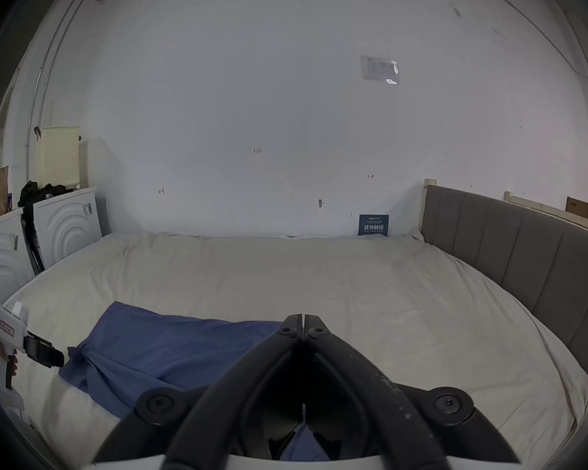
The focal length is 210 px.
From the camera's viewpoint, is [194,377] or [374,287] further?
[374,287]

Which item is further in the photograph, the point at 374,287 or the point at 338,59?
the point at 338,59

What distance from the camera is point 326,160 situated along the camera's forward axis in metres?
1.031

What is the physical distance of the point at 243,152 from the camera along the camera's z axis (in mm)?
1037

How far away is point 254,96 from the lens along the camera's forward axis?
94.0cm

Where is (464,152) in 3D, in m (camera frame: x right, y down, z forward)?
(1.067, -0.513, 0.940)

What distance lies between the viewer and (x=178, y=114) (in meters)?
0.976

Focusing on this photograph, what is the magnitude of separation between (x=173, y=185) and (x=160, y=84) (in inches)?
26.95

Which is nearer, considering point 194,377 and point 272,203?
point 194,377

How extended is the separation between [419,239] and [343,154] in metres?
0.607

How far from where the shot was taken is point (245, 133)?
39.58 inches

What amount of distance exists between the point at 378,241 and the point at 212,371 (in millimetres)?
911

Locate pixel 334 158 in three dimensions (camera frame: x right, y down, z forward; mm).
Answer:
(207, -403, 1025)

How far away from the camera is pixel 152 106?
0.955 metres

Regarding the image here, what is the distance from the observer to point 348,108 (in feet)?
3.070

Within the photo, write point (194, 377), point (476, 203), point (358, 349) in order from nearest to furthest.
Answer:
point (194, 377)
point (358, 349)
point (476, 203)

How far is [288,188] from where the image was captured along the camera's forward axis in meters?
1.086

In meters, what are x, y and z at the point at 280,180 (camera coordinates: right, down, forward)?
(-0.075, -0.286, 1.075)

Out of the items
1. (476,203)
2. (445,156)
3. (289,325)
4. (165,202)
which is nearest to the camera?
(289,325)

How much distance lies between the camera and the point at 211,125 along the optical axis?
3.271 ft

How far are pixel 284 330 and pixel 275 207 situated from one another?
3.438 ft

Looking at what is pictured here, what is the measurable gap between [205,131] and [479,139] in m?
1.717

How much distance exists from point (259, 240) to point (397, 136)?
3.061 ft
